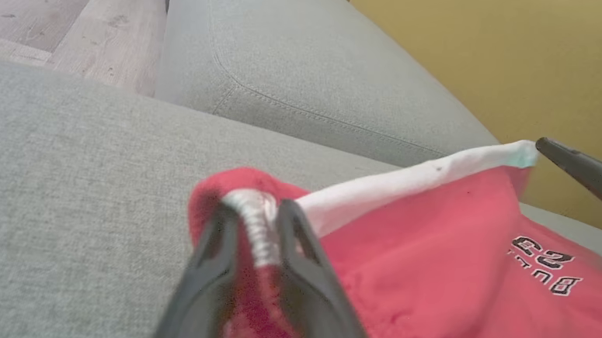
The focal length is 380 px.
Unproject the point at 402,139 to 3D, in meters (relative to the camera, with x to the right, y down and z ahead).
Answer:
(0.133, -0.038, 0.521)

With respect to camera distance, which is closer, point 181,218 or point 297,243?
point 297,243

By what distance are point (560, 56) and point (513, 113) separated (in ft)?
0.390

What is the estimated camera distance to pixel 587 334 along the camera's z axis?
0.206 m

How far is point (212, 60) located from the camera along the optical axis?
0.463 m

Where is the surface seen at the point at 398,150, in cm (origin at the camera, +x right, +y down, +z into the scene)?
(12.6, -2.4, 51.8)

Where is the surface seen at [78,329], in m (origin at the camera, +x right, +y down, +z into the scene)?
(-0.065, 0.047, 0.102)

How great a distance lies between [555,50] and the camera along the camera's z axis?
0.729 meters

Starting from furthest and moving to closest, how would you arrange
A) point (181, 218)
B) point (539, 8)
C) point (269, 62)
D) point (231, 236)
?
1. point (539, 8)
2. point (269, 62)
3. point (181, 218)
4. point (231, 236)

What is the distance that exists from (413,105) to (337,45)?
0.502ft

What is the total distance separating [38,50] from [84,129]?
3.036 ft

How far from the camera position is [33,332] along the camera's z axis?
9.6cm

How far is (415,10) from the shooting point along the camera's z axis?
1.112m

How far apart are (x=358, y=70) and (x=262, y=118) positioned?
203 millimetres

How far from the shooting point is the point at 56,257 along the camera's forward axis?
0.116m

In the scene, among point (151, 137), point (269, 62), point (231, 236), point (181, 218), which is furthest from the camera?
point (269, 62)

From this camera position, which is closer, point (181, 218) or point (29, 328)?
point (29, 328)

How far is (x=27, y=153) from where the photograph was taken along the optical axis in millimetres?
147

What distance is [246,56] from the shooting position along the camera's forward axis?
47.0cm

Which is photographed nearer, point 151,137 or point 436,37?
point 151,137

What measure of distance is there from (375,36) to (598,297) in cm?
75.3

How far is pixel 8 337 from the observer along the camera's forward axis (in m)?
0.092

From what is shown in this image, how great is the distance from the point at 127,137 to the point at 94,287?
0.096 metres
